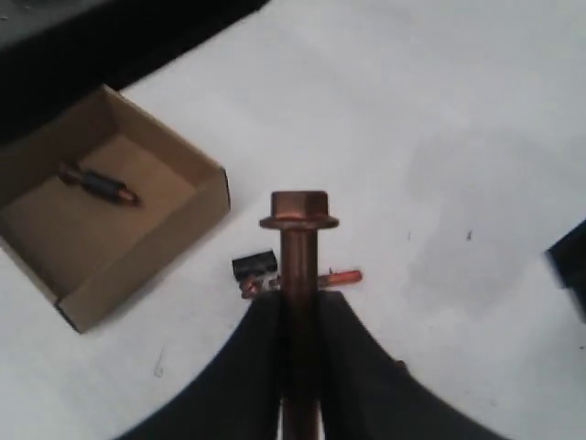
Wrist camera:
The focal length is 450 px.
Input: What's the depth to the copper bolt seen at <298, 240> in centimeters? Round it. Answer in JSON.
Output: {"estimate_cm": 11}
Input: Assess if the cardboard box seen at <215, 196> is at a larger distance from the camera than the spot at pixel <465, 117>. Answer in JSON.
Output: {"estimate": false}
Input: Need depth of the spot at pixel <239, 216> from the camera. (in centimeters) Round it. Answer in JSON.
Output: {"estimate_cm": 34}
Input: Camera distance of the spot at pixel <189, 398> in centimeters? Round it. Answer in JSON.
Output: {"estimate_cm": 7}
Input: From the camera, how far is the spot at pixel <458, 200> in centimeters? Round it. Answer in JSON.
Output: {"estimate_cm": 35}
Input: 20 cm — is the spot at pixel <252, 18> closer than that to the camera? Answer in JSON.
Output: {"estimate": false}
Input: Give me the depth of the spot at pixel <257, 195>. (in centimeters) Round it. Answer in JSON.
Output: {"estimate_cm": 35}
